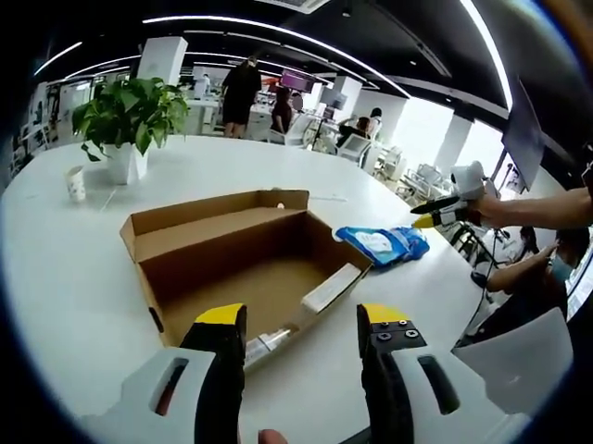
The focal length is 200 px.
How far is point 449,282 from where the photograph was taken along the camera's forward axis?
0.45 m

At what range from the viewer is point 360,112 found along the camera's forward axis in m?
5.76

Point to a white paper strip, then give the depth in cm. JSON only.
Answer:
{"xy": [330, 288], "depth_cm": 25.4}

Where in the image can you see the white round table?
(74, 277)

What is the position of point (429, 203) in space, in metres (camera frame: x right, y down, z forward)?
(0.291, -0.037, 0.384)

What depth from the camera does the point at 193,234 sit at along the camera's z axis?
251 mm

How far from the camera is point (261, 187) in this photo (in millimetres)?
576

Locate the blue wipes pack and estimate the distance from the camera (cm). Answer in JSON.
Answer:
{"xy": [380, 242], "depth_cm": 44.2}

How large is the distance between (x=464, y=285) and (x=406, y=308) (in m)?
0.34

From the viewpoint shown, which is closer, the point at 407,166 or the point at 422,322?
the point at 422,322

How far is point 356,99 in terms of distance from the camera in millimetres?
5656

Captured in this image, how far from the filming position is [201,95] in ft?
13.04

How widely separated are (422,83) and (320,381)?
563.2 centimetres

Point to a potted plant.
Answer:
(126, 116)

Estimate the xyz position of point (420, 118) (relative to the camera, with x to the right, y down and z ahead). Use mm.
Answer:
(3248, -2816, 4191)

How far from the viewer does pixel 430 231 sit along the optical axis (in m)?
0.72

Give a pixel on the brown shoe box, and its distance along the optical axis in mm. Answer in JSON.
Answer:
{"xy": [241, 254], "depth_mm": 289}

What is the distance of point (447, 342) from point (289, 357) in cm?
33.7

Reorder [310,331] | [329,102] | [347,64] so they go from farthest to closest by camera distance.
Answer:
[347,64]
[329,102]
[310,331]

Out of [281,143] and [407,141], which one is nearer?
[281,143]

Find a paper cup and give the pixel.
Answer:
(76,184)

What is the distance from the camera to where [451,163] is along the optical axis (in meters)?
3.65

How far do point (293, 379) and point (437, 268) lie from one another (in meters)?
0.53
